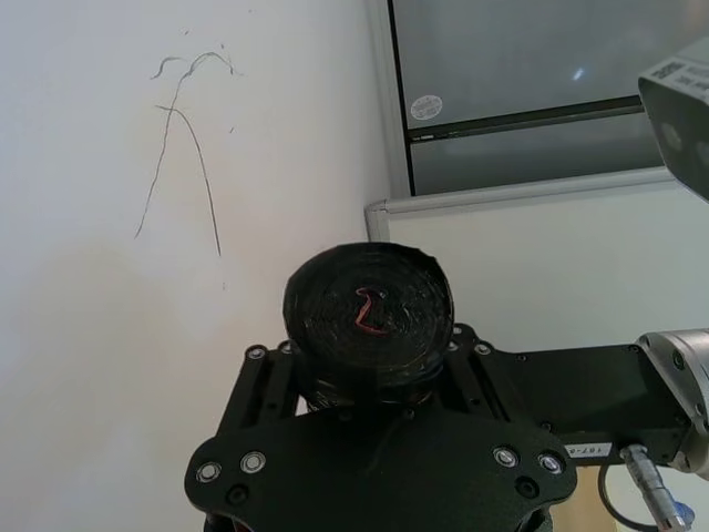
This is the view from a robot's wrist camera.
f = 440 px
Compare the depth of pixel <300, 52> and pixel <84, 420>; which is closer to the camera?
Pixel <84, 420>
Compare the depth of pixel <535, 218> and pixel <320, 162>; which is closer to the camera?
Pixel <320, 162>
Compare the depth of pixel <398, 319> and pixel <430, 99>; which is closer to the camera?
Pixel <398, 319>
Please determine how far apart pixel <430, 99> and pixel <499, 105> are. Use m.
0.190 meters
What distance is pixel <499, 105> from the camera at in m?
1.200 meters
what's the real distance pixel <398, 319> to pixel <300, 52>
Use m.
0.455 meters
